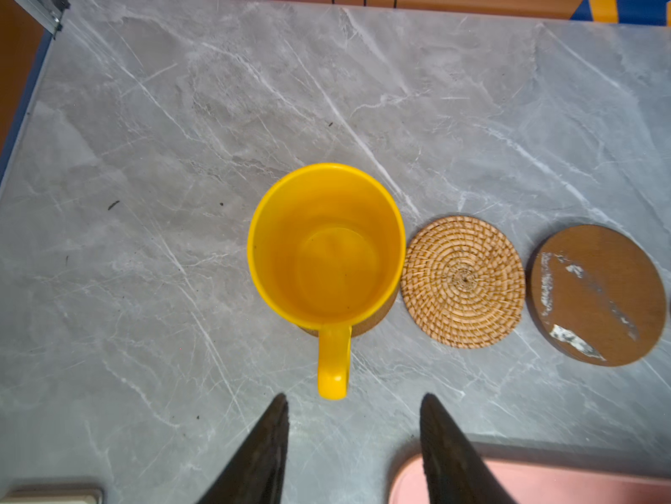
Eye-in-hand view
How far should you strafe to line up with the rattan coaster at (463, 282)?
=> Just about 0.095 meters to the right.
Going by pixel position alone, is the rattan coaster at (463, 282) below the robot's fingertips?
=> No.
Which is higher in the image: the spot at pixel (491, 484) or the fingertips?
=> The fingertips are higher in the image.
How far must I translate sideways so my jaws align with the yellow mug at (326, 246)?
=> Approximately 0.022 meters to the left.
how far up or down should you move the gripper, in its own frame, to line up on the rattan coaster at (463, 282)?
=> You'd move 0.046 meters down.
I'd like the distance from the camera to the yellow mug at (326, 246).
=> That's 0.242 meters.
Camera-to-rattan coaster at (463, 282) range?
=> Maybe 0.244 meters.
